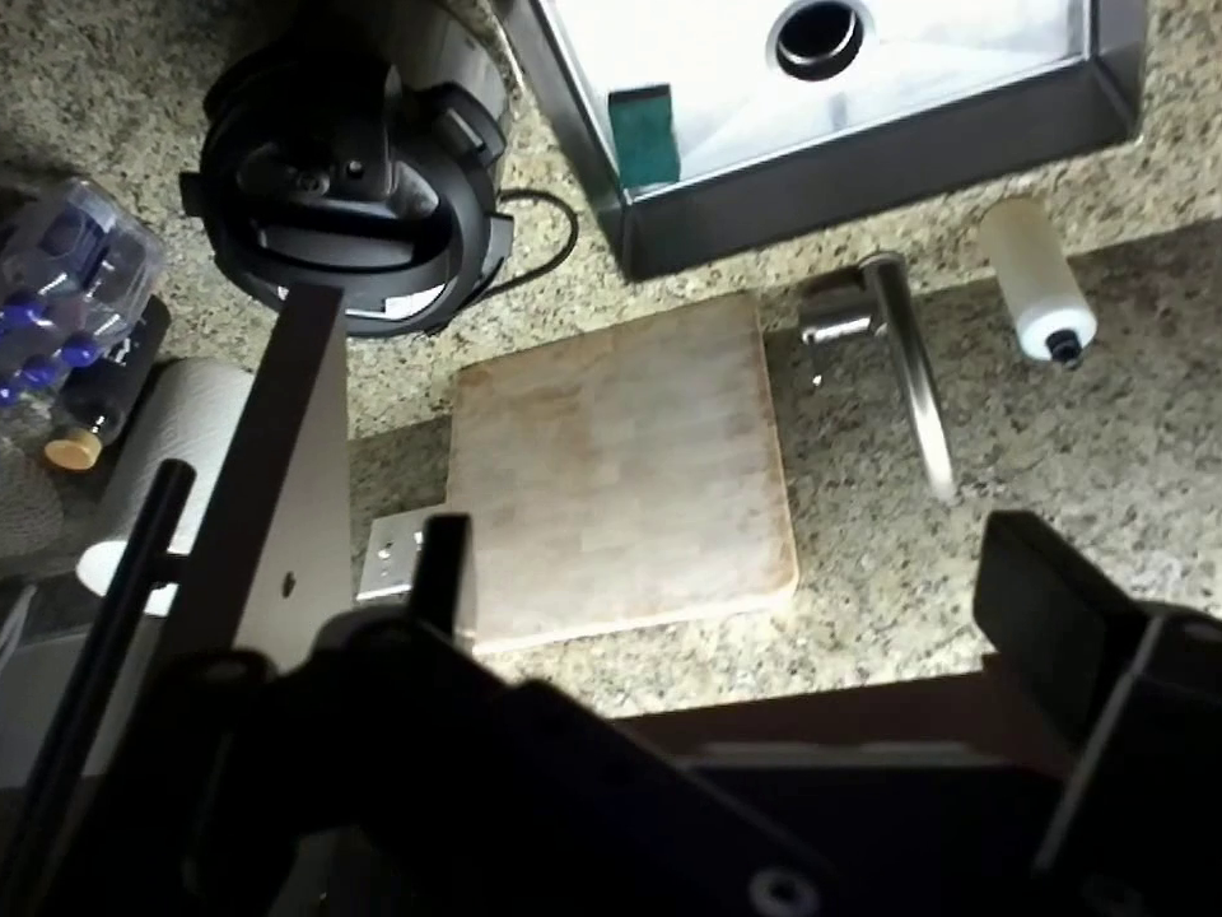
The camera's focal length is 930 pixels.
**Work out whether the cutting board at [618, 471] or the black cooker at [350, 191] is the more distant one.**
The cutting board

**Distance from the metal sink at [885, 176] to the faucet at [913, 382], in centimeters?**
39.6 cm

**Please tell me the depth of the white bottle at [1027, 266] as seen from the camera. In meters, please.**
0.911 m

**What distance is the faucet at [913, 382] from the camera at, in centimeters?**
73.3 cm

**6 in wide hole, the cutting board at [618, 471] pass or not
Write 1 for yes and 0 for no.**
0

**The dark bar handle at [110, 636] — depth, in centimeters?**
26.4 cm

